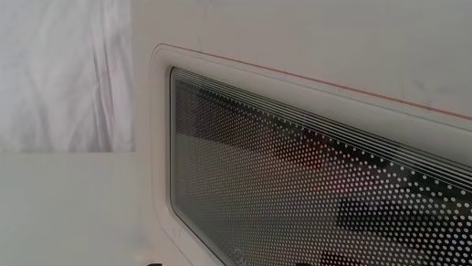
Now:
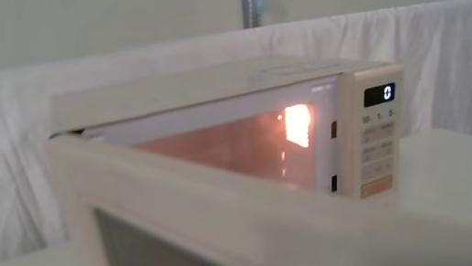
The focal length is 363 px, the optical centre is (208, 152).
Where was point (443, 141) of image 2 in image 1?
out of view
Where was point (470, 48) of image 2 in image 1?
out of view
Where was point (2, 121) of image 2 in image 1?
[99, 16]
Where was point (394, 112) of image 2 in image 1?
out of view
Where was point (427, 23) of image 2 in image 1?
out of view
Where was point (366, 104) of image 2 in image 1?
out of view
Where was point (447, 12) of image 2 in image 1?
out of view
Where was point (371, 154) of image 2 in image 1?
out of view
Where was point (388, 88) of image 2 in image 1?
out of view
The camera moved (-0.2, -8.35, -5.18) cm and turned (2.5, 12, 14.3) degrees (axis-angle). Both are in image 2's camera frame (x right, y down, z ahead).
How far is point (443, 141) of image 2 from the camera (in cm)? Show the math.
Match in image 1: out of view, so can't triangulate
Depth ~ 86.1 cm
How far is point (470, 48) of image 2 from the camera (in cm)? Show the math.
Match in image 1: out of view, so can't triangulate
Depth ~ 98.4 cm
